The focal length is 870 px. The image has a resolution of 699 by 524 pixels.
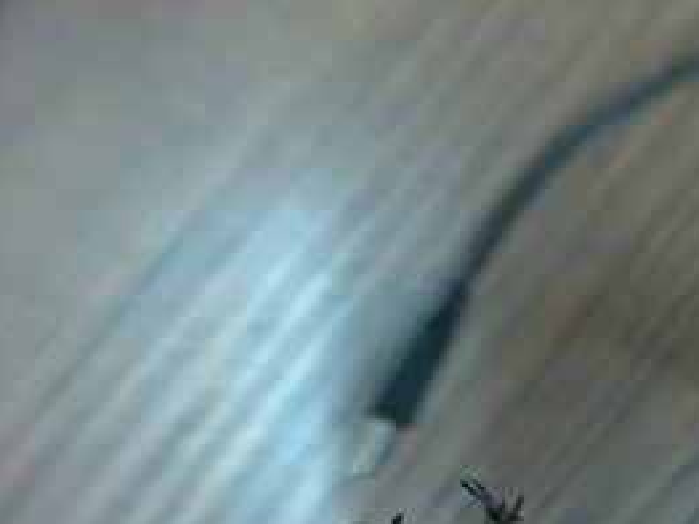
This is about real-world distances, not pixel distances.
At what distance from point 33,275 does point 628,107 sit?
0.150 meters

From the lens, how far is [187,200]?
8.44 inches

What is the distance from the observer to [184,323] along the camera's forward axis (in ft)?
0.700

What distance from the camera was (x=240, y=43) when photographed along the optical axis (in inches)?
8.44

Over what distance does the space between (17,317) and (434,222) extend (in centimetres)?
10.3

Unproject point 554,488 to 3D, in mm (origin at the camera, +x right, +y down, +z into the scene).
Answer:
(49, 54, 202)

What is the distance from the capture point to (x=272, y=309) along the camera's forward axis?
0.692 feet

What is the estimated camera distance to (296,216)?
211mm

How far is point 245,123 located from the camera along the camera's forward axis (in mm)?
213

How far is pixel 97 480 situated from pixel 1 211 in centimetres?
6.9

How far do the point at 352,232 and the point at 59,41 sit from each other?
86mm

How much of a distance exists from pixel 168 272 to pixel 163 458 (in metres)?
0.044

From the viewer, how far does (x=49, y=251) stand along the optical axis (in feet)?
0.715

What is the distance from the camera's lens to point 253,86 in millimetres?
214

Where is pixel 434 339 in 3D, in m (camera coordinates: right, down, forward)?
(0.021, 0.018, 0.206)

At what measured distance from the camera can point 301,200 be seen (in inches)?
8.32

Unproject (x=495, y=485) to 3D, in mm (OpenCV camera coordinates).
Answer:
(35, 53, 203)

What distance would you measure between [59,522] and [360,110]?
0.401ft
